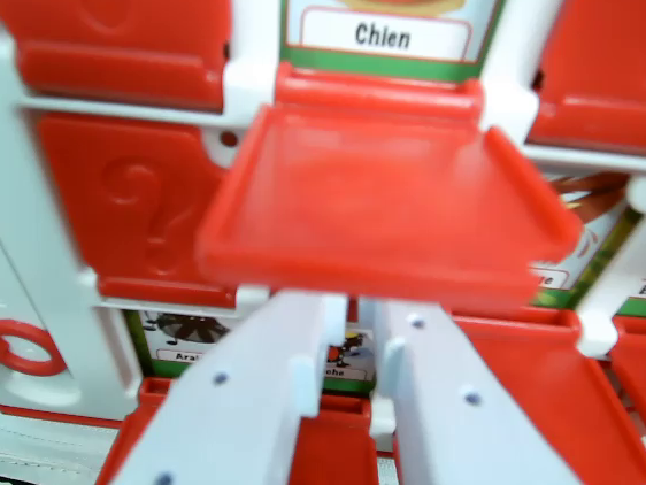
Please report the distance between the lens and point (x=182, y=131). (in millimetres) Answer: 54
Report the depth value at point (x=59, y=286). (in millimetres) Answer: 73
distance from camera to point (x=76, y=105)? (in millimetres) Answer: 51
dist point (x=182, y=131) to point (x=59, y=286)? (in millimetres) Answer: 42
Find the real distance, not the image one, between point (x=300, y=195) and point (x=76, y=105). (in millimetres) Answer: 38
